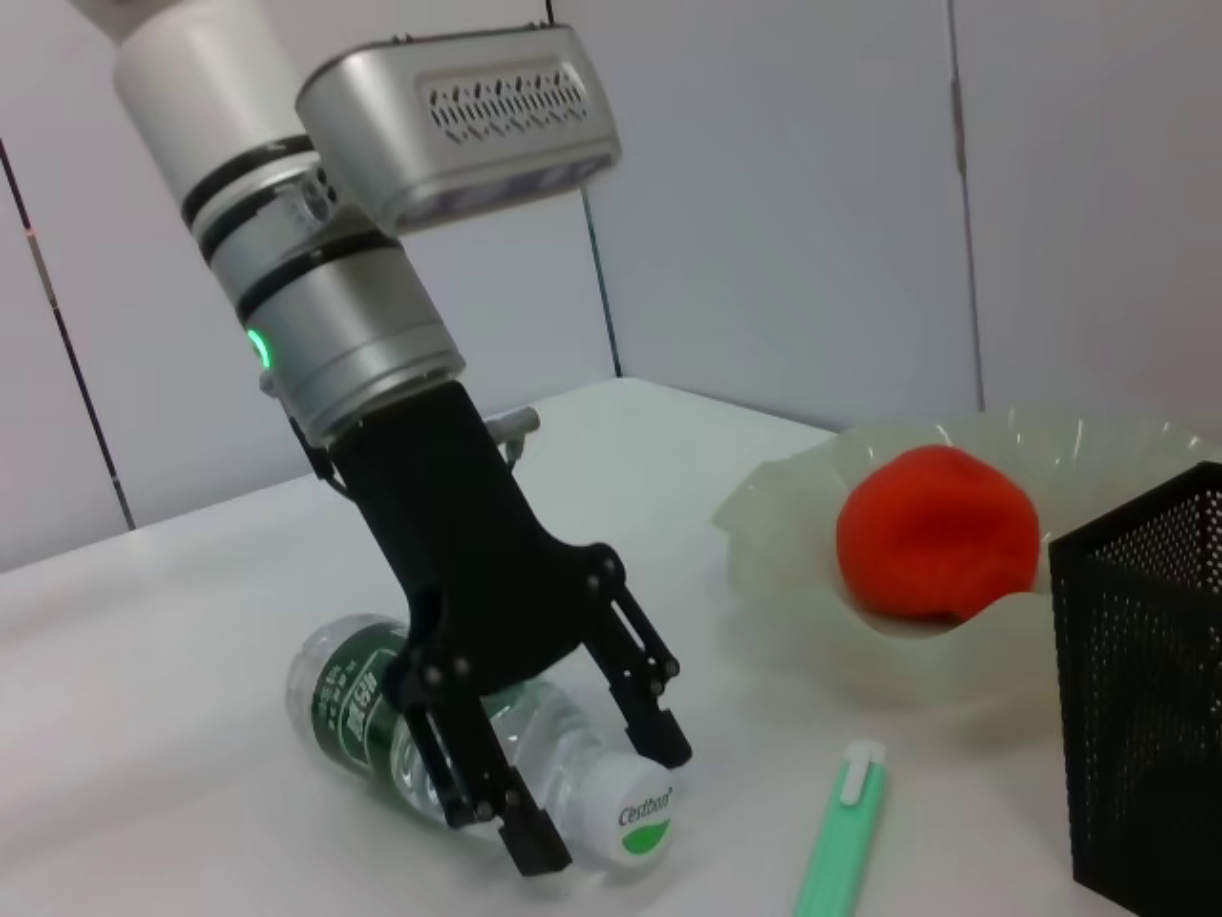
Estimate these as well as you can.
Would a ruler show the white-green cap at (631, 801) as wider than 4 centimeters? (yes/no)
no

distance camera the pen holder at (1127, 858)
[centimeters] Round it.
It's 32 centimeters away.

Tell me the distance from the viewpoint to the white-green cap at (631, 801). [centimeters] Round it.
The white-green cap at (631, 801) sits about 35 centimeters away.

